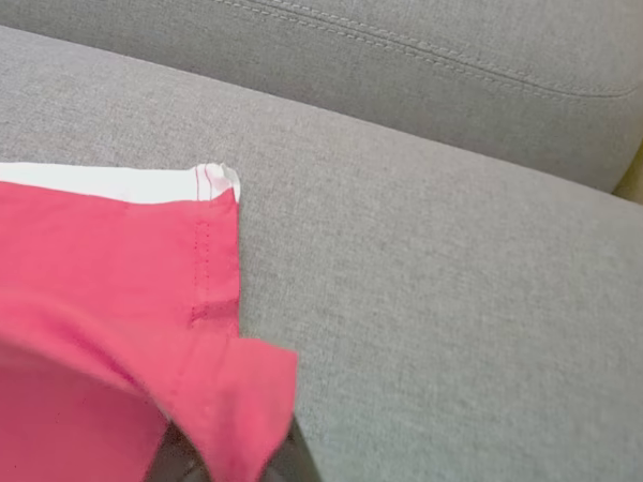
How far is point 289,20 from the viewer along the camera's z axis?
383 mm

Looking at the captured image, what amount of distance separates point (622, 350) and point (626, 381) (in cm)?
1.6

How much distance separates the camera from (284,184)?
26.2 cm

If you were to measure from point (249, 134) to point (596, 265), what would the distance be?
18.6 cm

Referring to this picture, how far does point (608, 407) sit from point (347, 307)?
11.8 cm

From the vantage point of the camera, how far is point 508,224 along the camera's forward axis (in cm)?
29.1

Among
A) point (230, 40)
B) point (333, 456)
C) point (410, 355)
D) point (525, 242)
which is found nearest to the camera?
point (333, 456)

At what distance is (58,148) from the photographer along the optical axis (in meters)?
0.236

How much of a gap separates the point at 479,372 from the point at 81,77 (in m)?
0.239

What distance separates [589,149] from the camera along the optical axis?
1.389 ft

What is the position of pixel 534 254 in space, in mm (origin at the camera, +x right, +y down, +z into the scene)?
(103, 8, 282)

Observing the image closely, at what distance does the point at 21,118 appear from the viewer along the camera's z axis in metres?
0.244

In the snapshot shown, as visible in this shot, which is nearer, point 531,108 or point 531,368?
point 531,368

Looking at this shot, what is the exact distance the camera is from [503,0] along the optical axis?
0.419 meters

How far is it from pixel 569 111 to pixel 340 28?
168 mm

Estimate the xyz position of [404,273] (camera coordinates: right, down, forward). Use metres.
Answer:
(0.037, 0.015, 0.250)

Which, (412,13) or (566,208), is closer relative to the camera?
(566,208)

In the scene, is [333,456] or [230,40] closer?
[333,456]

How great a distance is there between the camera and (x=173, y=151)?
9.87 inches

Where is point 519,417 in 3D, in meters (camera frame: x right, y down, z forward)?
(0.080, 0.072, 0.222)

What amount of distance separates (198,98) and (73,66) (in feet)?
0.226

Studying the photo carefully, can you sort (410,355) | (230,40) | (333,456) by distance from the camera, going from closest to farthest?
(333,456) < (410,355) < (230,40)

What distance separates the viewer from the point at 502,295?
0.258m
